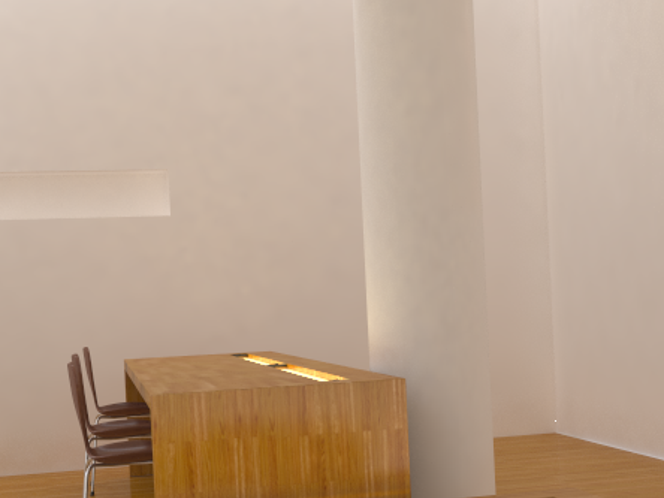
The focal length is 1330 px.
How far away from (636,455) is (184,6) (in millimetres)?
3534

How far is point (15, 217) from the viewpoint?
7673 millimetres

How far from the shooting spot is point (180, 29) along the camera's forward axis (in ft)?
25.1

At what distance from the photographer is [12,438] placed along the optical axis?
739cm

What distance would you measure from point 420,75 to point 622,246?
2.64 metres

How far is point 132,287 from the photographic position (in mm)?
7543

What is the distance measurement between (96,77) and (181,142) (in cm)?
57

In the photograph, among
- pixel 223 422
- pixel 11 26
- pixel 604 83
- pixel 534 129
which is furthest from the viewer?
pixel 534 129

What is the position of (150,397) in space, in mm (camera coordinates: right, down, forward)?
(-523, 431, 3926)

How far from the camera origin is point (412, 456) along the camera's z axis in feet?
14.8

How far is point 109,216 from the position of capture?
7.76m

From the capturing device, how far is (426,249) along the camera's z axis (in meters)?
4.53

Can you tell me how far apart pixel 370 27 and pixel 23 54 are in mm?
3400

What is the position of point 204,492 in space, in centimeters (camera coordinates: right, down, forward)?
(-37, 72, 393)

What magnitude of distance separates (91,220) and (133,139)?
0.50m

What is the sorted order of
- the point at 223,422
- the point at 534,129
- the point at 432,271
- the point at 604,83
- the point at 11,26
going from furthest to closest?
the point at 534,129 → the point at 11,26 → the point at 604,83 → the point at 432,271 → the point at 223,422

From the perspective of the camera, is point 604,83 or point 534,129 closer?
point 604,83

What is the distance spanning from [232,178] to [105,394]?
139cm

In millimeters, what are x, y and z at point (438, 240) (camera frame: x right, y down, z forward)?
(366, -31, 4532)

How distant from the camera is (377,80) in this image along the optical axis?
461cm

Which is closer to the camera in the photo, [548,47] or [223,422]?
[223,422]

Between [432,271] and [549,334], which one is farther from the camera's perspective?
[549,334]

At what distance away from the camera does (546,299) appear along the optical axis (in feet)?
26.1
